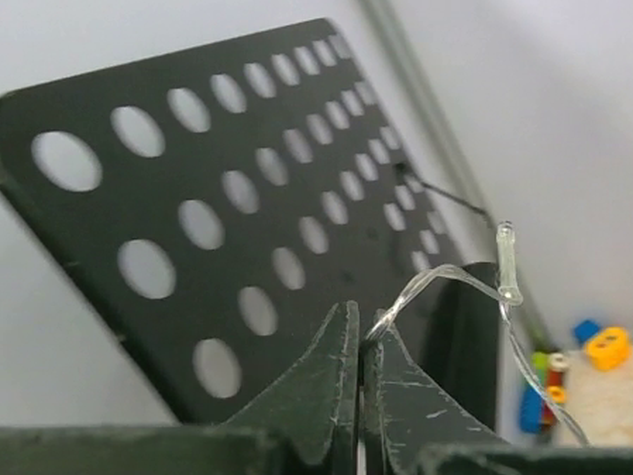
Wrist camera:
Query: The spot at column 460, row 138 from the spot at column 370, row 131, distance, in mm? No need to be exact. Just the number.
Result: 350
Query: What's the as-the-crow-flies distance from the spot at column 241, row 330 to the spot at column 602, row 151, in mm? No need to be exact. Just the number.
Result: 639
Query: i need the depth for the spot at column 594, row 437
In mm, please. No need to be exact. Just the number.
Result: 776
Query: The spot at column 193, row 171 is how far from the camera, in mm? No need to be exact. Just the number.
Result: 259
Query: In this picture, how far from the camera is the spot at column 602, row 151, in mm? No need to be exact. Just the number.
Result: 732
